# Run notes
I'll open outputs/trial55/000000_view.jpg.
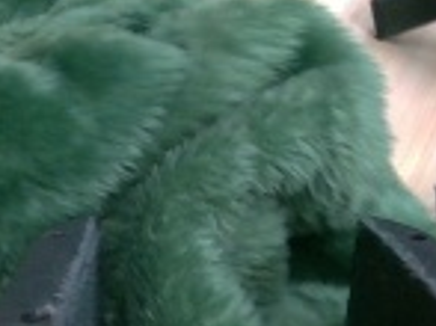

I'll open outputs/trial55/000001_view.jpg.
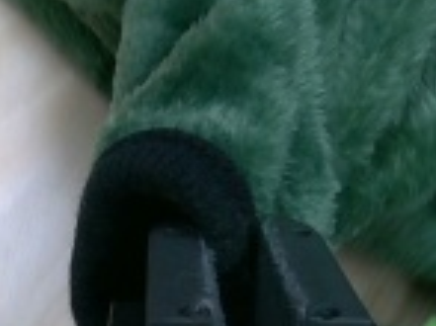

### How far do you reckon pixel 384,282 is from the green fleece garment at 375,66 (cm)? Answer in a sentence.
The Euclidean distance from pixel 384,282 to the green fleece garment at 375,66 measures 6 centimetres.

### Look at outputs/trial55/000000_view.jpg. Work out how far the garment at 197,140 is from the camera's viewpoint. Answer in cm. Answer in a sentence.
The garment at 197,140 has a depth from the camera of 11 centimetres.

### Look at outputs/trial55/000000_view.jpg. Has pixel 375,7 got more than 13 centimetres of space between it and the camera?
Yes

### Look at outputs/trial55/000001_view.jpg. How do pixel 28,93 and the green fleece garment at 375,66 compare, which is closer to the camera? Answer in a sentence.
Of pixel 28,93 and the green fleece garment at 375,66, the camera is closer to the green fleece garment at 375,66.

